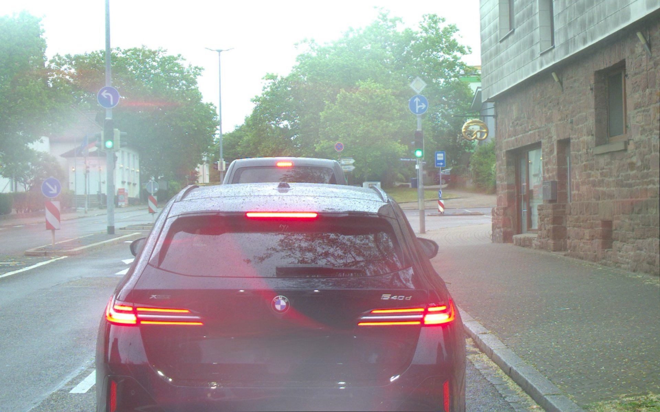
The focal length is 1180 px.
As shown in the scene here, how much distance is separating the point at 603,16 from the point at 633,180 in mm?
2587

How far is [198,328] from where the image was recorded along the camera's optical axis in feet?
17.4

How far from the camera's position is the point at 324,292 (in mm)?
5295

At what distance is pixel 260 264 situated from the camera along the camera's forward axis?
5298mm

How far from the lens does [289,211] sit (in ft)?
17.5

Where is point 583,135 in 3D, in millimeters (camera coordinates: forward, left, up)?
(20300, -4412, 1138)

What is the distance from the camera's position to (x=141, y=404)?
533cm

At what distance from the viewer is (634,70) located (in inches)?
714

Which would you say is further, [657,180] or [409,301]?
[657,180]

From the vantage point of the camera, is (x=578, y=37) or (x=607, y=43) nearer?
(x=607, y=43)

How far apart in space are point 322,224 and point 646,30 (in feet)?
40.9

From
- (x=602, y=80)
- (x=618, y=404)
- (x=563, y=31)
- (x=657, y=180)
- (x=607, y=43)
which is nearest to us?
(x=618, y=404)

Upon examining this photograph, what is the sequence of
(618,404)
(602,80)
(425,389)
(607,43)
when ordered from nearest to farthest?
(425,389)
(618,404)
(607,43)
(602,80)

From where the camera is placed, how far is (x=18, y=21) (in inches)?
2325

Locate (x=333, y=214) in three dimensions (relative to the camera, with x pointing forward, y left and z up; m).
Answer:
(5.28, -0.03, -0.06)

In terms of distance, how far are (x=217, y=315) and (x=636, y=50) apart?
13.3 metres

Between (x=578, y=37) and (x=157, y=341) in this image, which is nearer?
(x=157, y=341)

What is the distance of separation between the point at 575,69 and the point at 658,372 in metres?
12.9

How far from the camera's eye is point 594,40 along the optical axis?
18.7 m

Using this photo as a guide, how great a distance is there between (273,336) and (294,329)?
0.10 metres

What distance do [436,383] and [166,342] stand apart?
124 centimetres

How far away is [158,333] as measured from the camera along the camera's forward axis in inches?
211

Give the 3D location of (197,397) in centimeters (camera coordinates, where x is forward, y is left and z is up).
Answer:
(528, 58, -87)
